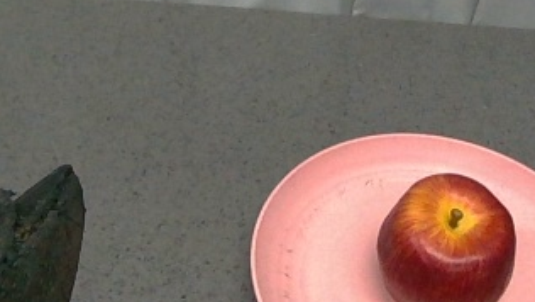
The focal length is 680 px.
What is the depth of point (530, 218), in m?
0.470
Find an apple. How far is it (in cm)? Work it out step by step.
Position in the image: (444, 245)
Edges: (397, 300), (499, 198)
Apparent size = √((499 − 397)² + (300 − 198)²) = 144 px
Physical size ≈ 8.3 cm
Distance from the camera = focal length × physical size / apparent size = 680 × 8.3 / 144 = 39.2 cm
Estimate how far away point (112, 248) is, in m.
0.446
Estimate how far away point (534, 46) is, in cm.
69.3
